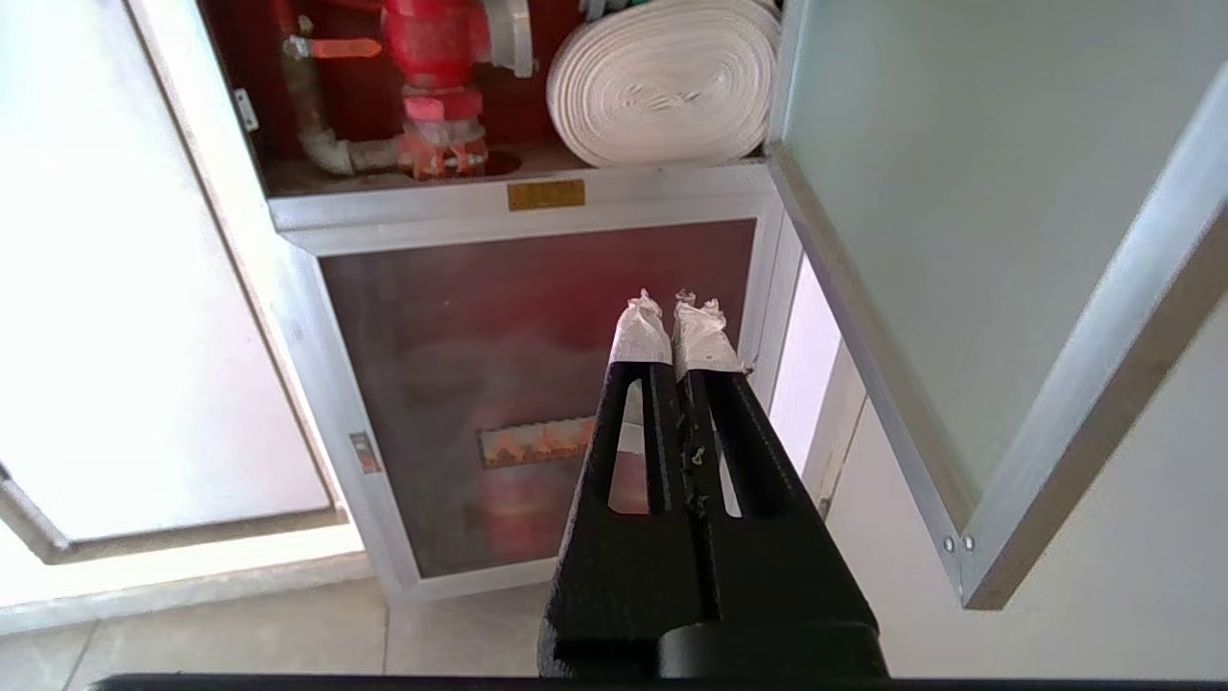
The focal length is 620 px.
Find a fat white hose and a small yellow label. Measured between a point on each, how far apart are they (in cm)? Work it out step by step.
Fat white hose: at (658, 87), depth ≈ 73.7 cm
Small yellow label: at (560, 193), depth ≈ 75.2 cm
Difference in the image plane ≈ 17.0 cm
Depth difference = 75.2 - 73.7 = 1.5 cm
Total distance = sqrt(difference in the image plane^2 + depth difference^2) = sqrt(17.0^2 + 1.5^2) = 17.1 cm
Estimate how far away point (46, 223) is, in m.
0.859
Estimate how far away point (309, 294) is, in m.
0.765
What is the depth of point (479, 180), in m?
0.734
